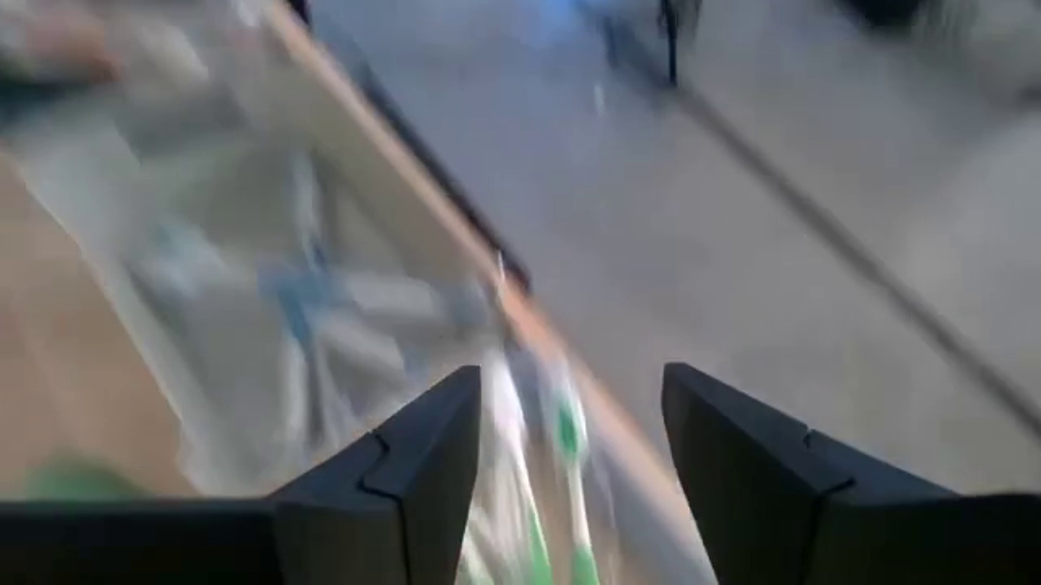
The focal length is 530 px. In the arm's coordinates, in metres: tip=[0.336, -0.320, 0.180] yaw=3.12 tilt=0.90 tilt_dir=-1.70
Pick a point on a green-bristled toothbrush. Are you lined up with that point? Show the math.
Green-bristled toothbrush: pixel (570, 437)
Spot straight below the gripper: (519, 479)
Offset right in the picture ≈ 0.019 m
Offset up in the picture ≈ 0.015 m
Picture right, in the arm's axes = (cos(yaw), sin(yaw)) = (cos(3.12), sin(3.12)) = (-1.000, 0.022)
Picture up, in the arm's axes = (-sin(yaw), cos(yaw)) = (-0.022, -1.000)
Move = offset right * picture right + offset up * picture up = 0.019 * (-1.000, 0.022) + 0.015 * (-0.022, -1.000) = (-0.019, -0.015) m
Goal = tip + move = (0.336, -0.320) + (-0.019, -0.015) = (0.317, -0.335) m
Length of the move = sqrt((-0.019)^2 + (-0.015)^2) = 0.024 m
Lined up (within 0.02 m)? 0.024 >= 0.02, so no
